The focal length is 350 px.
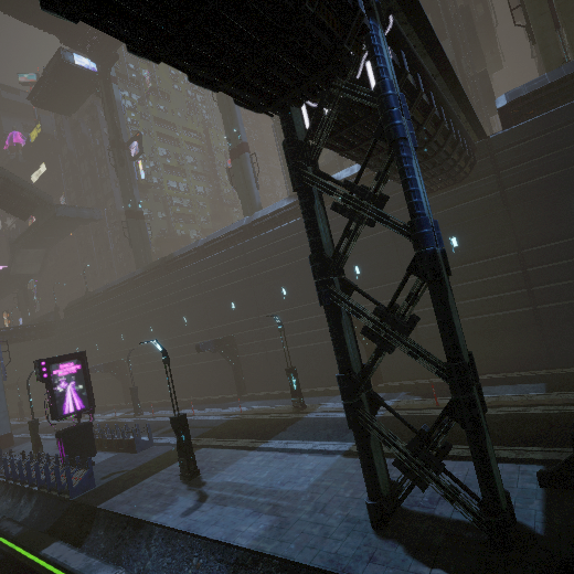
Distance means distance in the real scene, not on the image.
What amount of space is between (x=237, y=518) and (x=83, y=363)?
45.9ft

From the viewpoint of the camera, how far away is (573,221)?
15734 mm

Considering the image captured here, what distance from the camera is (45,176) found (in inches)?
2995

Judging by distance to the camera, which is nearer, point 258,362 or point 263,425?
point 263,425

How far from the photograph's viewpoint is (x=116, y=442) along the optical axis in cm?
2083

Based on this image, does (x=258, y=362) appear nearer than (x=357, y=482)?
No

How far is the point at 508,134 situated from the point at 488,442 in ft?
52.5

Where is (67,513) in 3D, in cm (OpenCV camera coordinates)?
(-887, 921, 1480)

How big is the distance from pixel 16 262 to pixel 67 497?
61.6 meters

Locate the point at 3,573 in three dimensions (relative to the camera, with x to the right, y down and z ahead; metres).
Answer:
(-9.79, 9.93, 12.74)

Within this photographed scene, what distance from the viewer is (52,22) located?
3860cm

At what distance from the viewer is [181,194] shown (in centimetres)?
6499

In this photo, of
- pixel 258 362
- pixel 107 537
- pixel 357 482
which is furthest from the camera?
pixel 258 362

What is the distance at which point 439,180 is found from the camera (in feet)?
56.0

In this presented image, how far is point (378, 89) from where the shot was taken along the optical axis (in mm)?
7347

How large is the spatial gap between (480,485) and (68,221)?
60.2 metres

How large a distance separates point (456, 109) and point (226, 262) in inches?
788

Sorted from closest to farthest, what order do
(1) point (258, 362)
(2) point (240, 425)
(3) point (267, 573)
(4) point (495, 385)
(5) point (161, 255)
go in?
(3) point (267, 573)
(4) point (495, 385)
(2) point (240, 425)
(1) point (258, 362)
(5) point (161, 255)

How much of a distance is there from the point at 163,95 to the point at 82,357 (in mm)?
64157

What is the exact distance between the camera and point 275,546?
28.1 feet

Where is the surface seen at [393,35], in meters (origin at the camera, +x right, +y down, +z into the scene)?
(2.60, -6.11, 8.47)

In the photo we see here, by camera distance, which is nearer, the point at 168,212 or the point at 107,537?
the point at 107,537

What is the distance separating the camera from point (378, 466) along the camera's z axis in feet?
27.8
